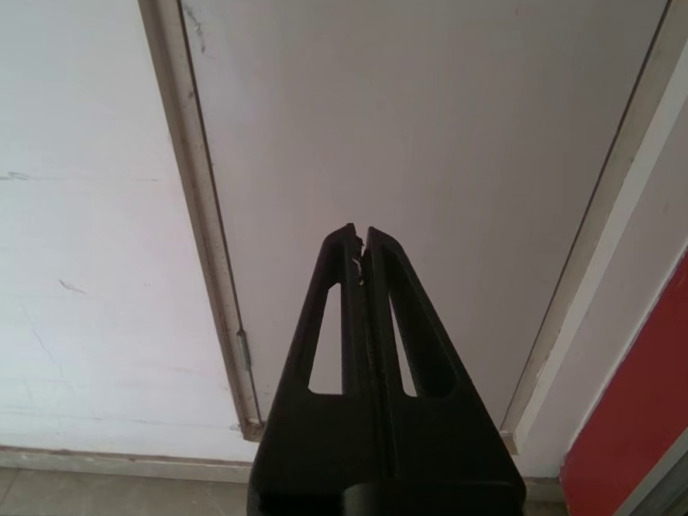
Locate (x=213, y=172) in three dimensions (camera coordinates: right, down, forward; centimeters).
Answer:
(-17.5, -11.5, 66.3)

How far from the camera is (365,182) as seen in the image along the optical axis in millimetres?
664

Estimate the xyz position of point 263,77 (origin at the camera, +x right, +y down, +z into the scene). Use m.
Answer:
(-0.094, -0.210, 0.579)

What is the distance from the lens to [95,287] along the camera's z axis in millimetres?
758

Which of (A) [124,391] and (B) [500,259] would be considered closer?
(B) [500,259]

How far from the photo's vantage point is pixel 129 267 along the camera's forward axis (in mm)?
730

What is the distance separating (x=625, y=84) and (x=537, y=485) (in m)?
0.85

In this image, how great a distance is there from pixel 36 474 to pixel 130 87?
40.26 inches

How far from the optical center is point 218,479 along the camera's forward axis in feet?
3.68

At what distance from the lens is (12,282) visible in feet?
2.48

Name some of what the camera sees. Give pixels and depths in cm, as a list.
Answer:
- pale skirting strip (52, 455): 109.5 cm
- white wall (52, 214): 67.0 cm
- grey tiled floor (28, 496): 108.6 cm

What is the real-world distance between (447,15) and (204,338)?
1.962 feet

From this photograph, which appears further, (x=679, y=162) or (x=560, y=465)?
(x=560, y=465)

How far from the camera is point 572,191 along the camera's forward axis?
2.181ft

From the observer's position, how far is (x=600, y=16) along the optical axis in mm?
533

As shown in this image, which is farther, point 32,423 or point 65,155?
point 32,423

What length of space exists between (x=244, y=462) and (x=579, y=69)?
0.97 meters

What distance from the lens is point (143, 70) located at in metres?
0.54
